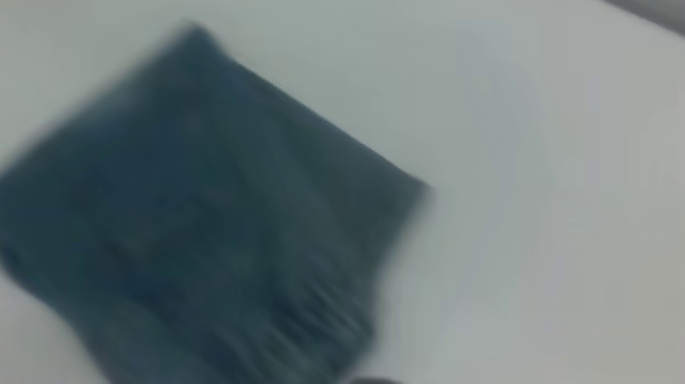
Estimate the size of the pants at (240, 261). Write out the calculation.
Actual size ~ 25.7 cm
Edges: (71, 115), (356, 362)
Size in pixels = sqrt((356 - 71)**2 + (362 - 115)**2) = 377 px
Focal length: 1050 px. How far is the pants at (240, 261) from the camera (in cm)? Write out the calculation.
Distance from the camera = focal length * actual size / size in pixels = 1050 * 25.7 / 377 = 71.6 cm
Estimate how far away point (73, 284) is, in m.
0.642
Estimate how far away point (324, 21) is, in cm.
77.3
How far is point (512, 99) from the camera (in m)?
0.736
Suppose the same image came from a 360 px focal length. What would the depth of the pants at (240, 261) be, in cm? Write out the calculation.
Distance from the camera = focal length * actual size / size in pixels = 360 * 25.7 / 377 = 24.5 cm
